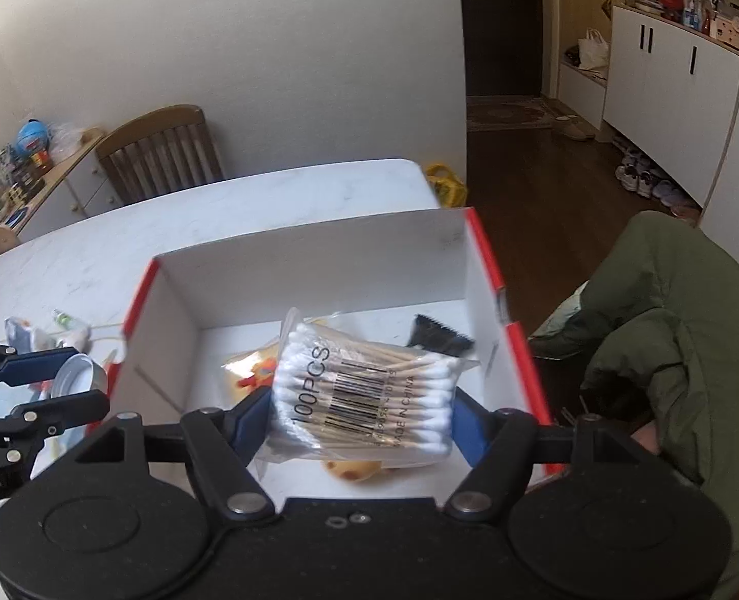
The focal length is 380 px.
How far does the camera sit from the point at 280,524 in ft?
0.166

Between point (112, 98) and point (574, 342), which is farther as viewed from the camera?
point (112, 98)

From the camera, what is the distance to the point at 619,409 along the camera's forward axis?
1.693 ft

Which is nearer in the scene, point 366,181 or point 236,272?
point 236,272

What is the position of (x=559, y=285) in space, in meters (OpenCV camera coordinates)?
(0.719, -0.058, 1.317)

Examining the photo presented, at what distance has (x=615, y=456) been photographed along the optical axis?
0.068 metres

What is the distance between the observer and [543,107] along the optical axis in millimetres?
2409

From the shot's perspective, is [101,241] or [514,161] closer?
[101,241]

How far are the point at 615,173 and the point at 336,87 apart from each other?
1.660 metres

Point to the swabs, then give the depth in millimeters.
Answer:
(369, 395), 130 millimeters

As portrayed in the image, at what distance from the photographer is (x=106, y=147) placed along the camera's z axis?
3.328 ft

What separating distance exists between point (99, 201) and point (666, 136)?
8.254 ft

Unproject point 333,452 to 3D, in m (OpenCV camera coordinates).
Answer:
(-0.012, 0.052, 0.123)

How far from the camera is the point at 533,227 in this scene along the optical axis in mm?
1552

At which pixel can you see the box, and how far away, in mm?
(318, 257), 317 mm

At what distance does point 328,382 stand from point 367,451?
28 millimetres

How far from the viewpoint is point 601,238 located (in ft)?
4.784

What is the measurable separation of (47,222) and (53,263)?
0.418m

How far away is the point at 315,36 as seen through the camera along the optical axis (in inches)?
37.78
